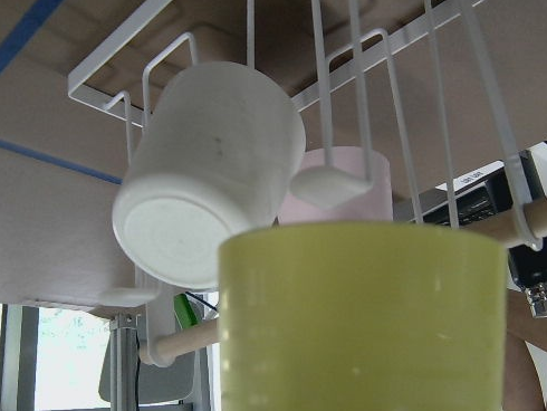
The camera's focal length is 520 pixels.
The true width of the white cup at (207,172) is six centimetres.
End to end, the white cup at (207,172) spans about ten centimetres.
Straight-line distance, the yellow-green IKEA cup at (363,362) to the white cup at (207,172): ten centimetres.
